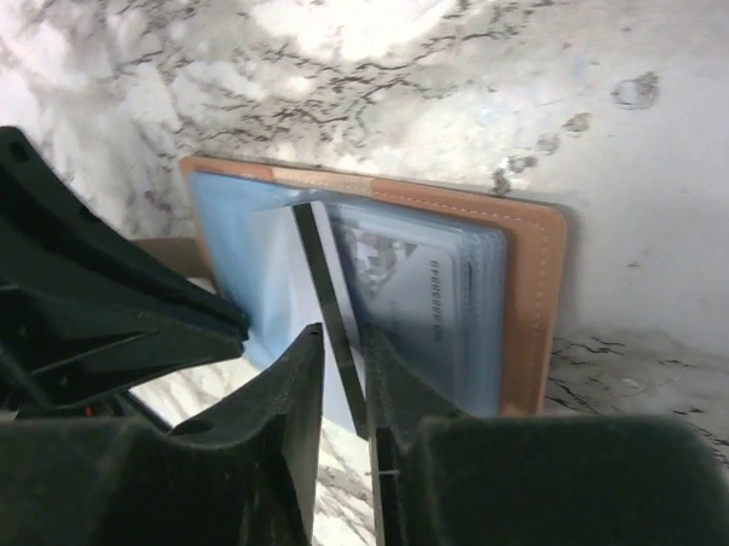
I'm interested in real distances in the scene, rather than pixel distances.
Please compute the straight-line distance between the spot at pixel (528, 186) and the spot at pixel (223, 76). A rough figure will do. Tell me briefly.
It's about 118 mm.
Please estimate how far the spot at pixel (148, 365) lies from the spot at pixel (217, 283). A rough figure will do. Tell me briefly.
Roughly 46 mm in a straight line.
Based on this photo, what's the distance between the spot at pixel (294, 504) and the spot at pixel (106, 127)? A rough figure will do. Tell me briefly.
Looks like 234 mm.
